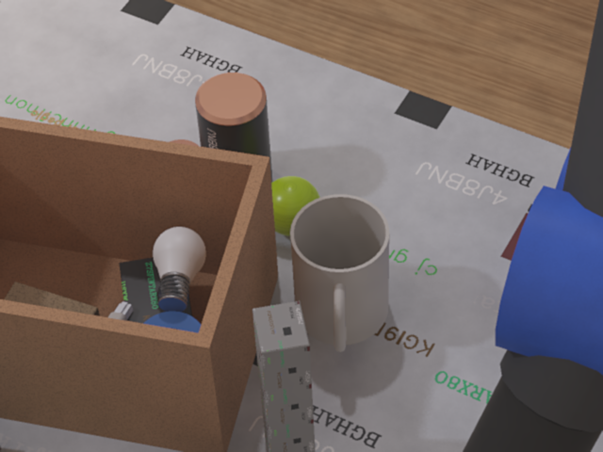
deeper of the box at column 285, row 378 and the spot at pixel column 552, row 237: box at column 285, row 378
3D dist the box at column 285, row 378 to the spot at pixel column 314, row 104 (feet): 1.5
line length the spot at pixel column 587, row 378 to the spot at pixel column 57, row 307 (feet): 2.2
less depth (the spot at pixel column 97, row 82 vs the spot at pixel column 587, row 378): spot at pixel column 587, row 378
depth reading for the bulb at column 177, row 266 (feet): 4.6
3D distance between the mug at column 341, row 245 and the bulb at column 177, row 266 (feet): 0.6
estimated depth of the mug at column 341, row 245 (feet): 4.9
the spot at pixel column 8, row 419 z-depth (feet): 4.7
